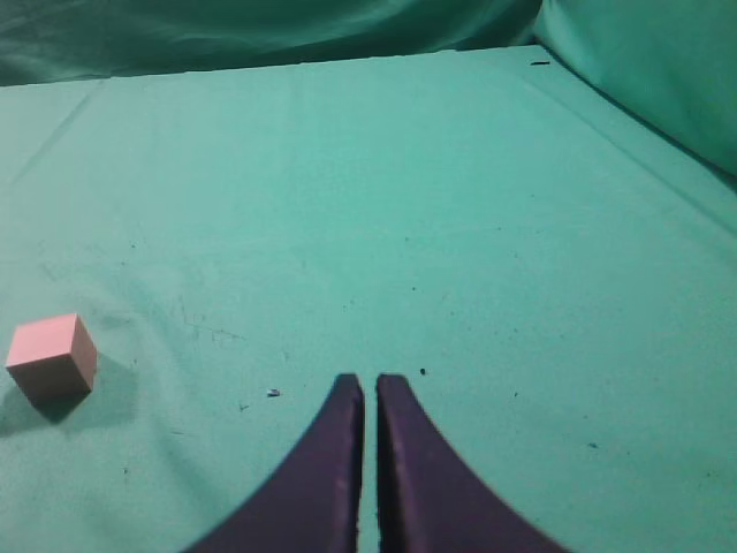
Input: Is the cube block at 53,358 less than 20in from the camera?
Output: yes
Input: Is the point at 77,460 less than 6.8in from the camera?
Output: no
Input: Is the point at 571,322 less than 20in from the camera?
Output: yes
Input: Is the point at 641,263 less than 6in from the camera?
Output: no
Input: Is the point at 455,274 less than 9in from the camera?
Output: no
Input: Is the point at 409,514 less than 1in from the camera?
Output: no
